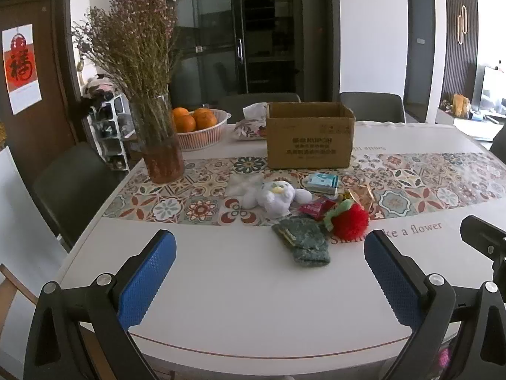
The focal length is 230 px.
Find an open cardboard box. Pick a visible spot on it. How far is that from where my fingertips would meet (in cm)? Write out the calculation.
Where the fingertips would meet: pixel (269, 226), depth ~ 13.1 cm
Open cardboard box: pixel (310, 135), depth ~ 55.2 cm
Ahead = object depth - fingertip depth = 55.2 - 13.1 = 42.1 cm
Right of the fingertips ~ 9.9 cm
Down from the fingertips ~ -11.1 cm
Total distance = sqrt(ahead**2 + right**2 + down**2) = sqrt(42.1**2 + 9.9**2 + (-11.1)**2) = 44.7 cm
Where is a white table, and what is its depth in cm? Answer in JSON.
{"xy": [235, 286], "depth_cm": 35.3}
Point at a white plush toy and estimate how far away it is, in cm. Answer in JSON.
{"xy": [274, 197], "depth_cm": 48.6}
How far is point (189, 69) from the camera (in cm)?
170.3
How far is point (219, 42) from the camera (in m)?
1.581
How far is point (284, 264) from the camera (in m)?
0.388
